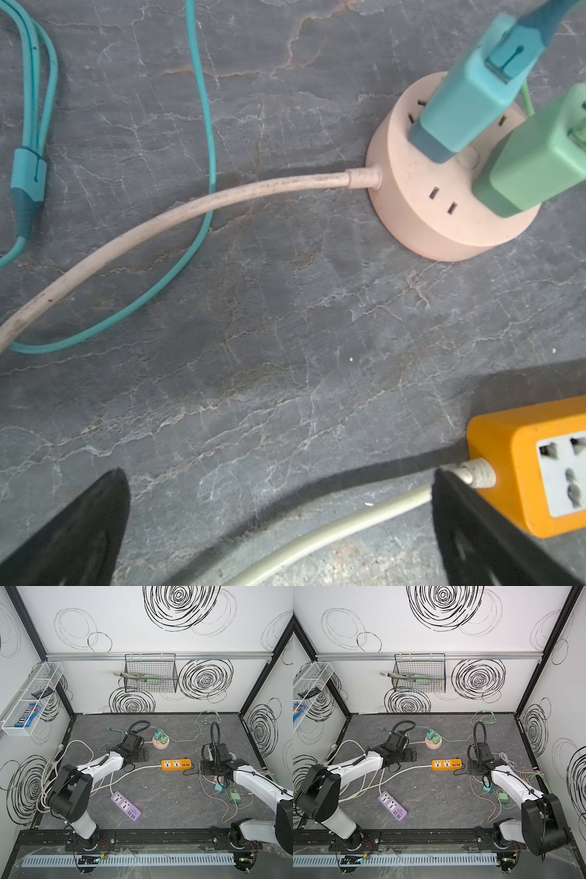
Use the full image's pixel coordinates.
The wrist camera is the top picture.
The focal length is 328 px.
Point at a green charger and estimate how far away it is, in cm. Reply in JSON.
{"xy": [541, 153], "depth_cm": 14.4}
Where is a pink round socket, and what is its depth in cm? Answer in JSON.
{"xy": [448, 202], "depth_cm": 17.9}
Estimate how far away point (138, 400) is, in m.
0.16
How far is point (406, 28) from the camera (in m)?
0.23
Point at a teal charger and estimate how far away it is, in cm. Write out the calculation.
Position in the image: (463, 96)
Endpoints: (451, 70), (501, 113)
Span in pixels = sqrt((501 - 451)^2 + (113 - 70)^2) = 66 px
Real span: about 2.8 cm
Depth = focal length * real span / span in pixels = 328 * 2.8 / 66 = 13.9 cm
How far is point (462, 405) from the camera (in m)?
0.19
